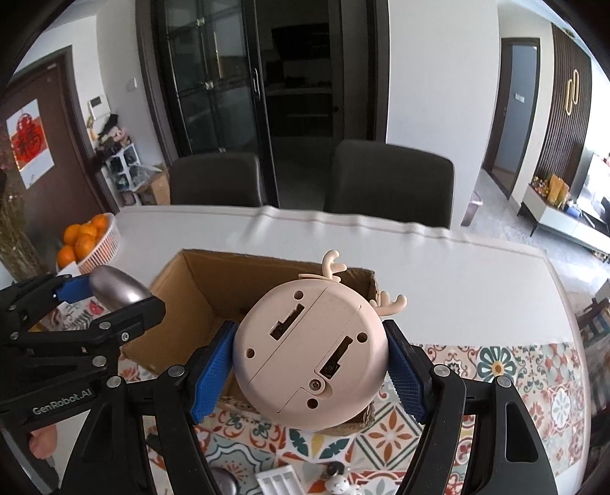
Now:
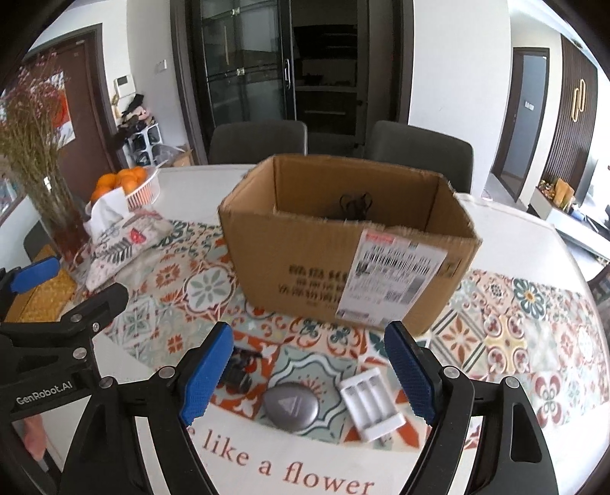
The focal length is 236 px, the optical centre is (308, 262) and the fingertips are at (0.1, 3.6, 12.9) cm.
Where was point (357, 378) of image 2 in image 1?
[273, 472]
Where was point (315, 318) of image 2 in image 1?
[237, 414]
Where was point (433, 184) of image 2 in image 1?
[364, 282]
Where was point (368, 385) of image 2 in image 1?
[282, 478]
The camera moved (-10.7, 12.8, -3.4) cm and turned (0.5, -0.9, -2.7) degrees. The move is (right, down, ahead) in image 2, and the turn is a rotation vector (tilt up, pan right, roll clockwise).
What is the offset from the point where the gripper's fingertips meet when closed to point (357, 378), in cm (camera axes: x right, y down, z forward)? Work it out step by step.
In image 1: (273, 472)
Lens distortion: too large to triangulate
Estimated depth: about 22.4 cm
Right of the camera: about 5.2 cm
Down from the camera: about 12.3 cm
From the fingertips = (right, down, depth) - fingertips = (5.2, 12.3, 22.4) - (0.1, 3.6, 12.9) = (5.1, 8.7, 9.5) cm
Would closing now pinch that exact spot? no
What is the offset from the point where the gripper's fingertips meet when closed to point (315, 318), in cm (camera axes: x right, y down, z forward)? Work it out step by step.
In image 1: (237, 414)
Lens distortion: too large to triangulate
Estimated depth: about 28.3 cm
Right of the camera: about 0.8 cm
Down from the camera: about 7.0 cm
From the fingertips = (right, down, depth) - fingertips = (0.8, 7.0, 28.3) - (0.1, 3.6, 12.9) = (0.7, 3.4, 15.4) cm
Would closing now pinch that exact spot? no
